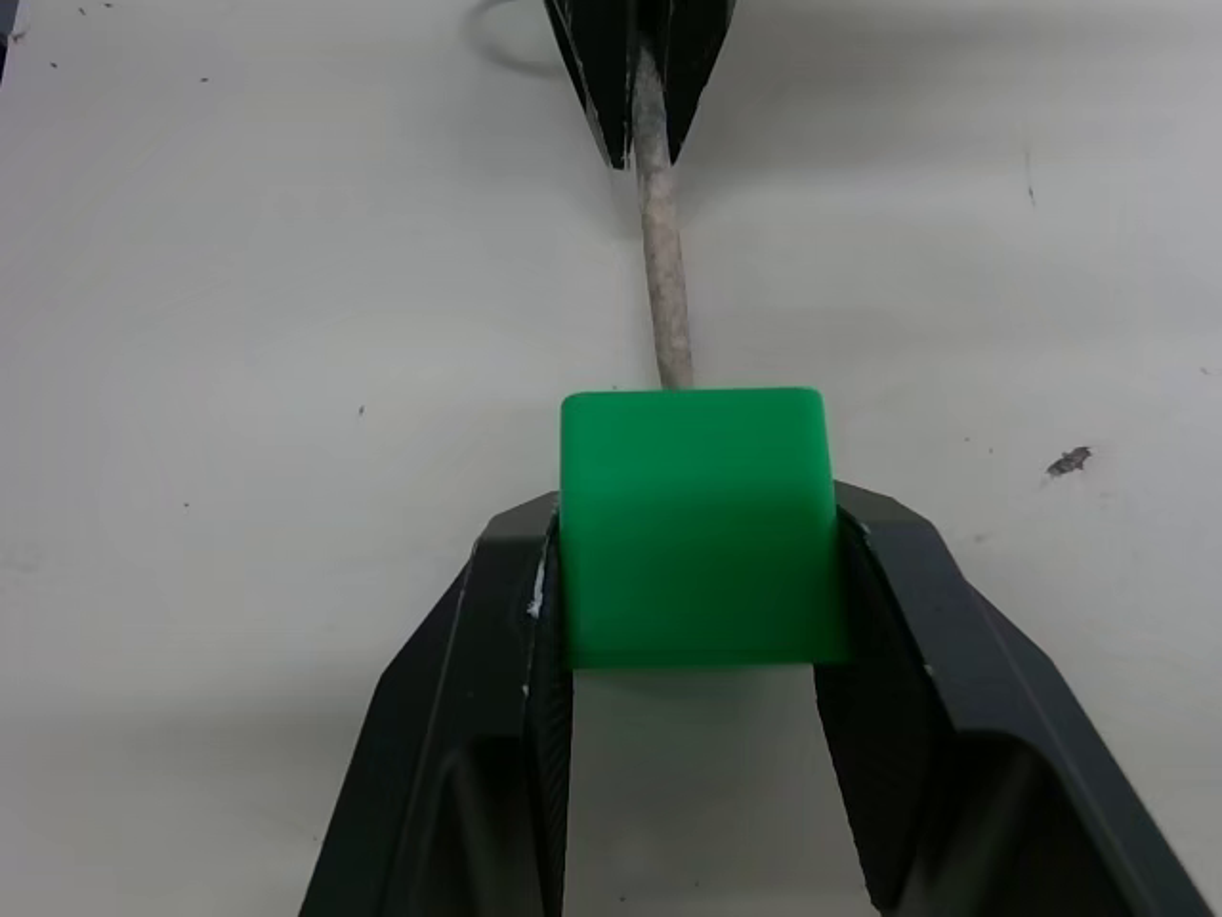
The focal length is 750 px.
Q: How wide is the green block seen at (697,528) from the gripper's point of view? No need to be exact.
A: I'd put it at 3 cm.
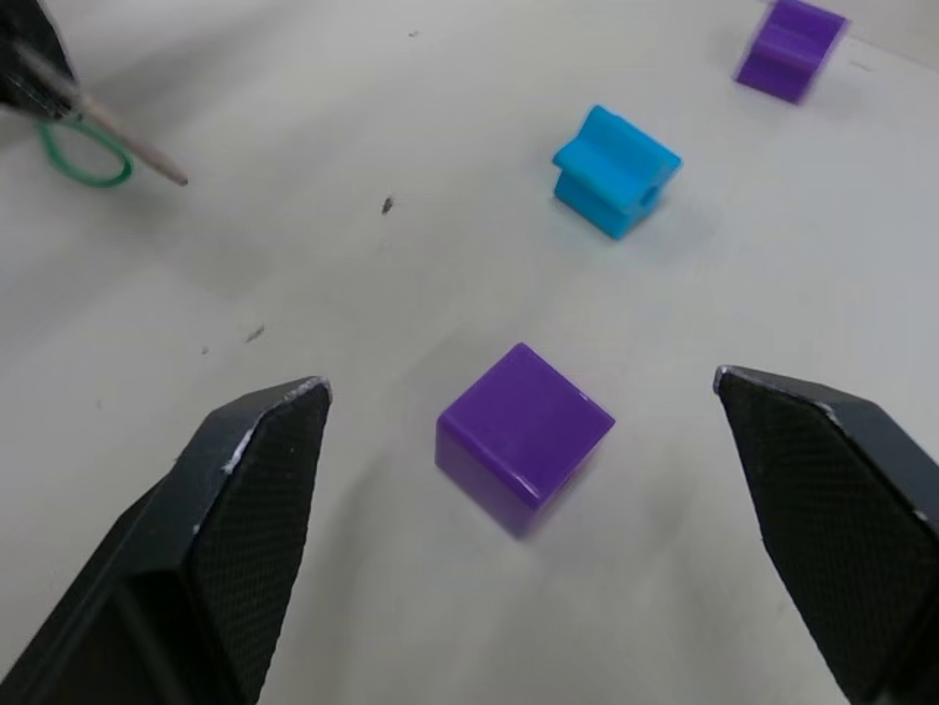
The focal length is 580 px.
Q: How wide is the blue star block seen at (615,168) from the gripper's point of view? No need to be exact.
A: I'd put it at 3 cm.
